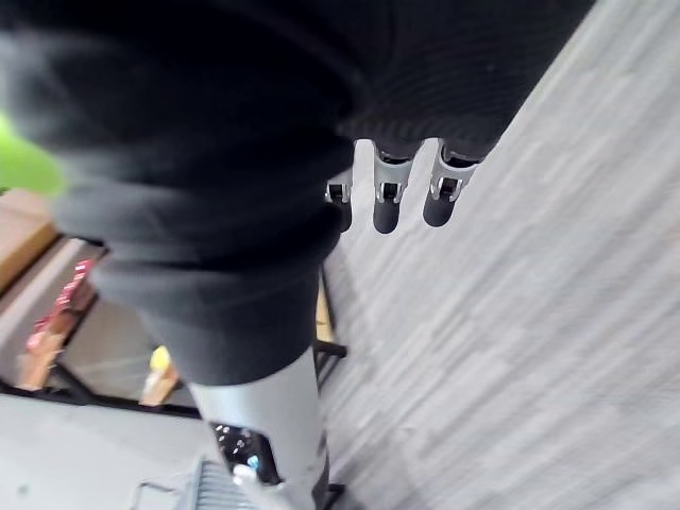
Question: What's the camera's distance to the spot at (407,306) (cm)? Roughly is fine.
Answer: roughly 106 centimeters

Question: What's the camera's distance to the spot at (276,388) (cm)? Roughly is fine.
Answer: roughly 8 centimeters

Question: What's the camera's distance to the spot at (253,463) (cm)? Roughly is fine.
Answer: roughly 9 centimeters

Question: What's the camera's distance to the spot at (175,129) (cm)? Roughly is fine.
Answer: roughly 5 centimeters

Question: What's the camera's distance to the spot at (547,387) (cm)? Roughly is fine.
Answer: roughly 65 centimeters

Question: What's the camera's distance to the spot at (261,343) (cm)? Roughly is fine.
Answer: roughly 8 centimeters

